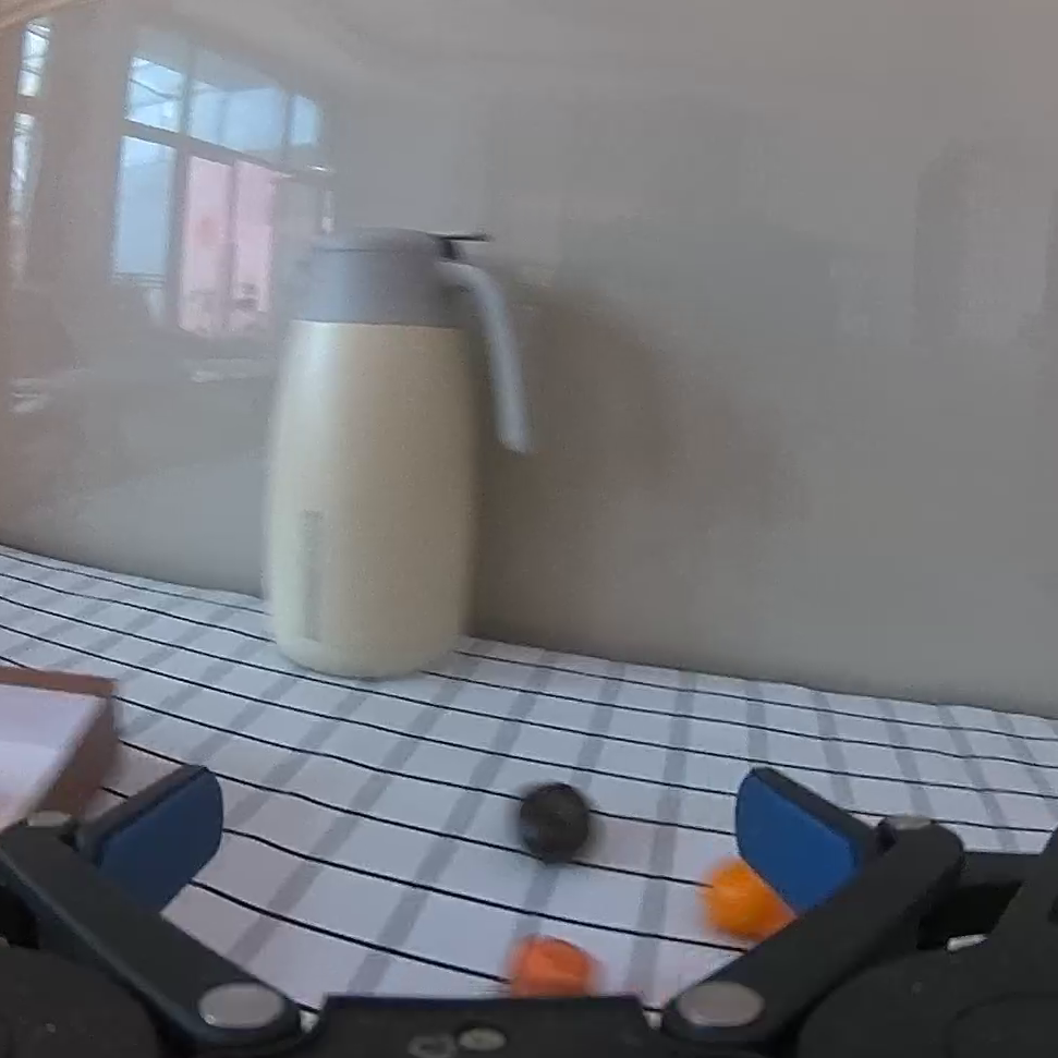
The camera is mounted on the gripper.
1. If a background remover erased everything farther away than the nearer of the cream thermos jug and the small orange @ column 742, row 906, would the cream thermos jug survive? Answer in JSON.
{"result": "no"}
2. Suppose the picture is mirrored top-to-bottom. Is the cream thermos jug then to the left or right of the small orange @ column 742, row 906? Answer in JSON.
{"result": "left"}
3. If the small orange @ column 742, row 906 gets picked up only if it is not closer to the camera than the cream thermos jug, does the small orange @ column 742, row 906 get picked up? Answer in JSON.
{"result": "no"}
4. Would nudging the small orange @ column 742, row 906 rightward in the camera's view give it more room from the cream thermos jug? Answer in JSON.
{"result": "yes"}
